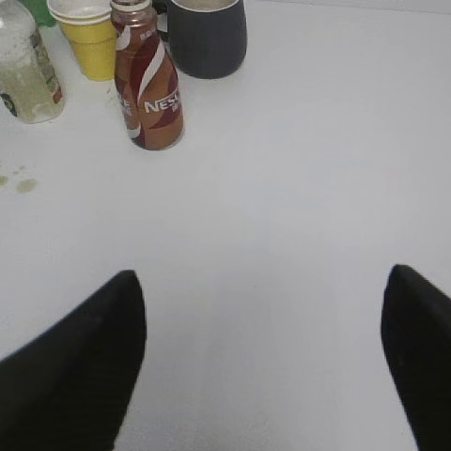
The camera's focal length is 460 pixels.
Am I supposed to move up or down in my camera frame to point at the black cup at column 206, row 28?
Up
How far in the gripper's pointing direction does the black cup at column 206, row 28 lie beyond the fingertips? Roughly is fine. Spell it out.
Forty-one centimetres
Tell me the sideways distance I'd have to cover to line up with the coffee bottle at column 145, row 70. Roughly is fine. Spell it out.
Left: ten centimetres
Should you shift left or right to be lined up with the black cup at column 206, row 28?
Left
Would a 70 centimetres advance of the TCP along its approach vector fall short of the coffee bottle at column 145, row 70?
No
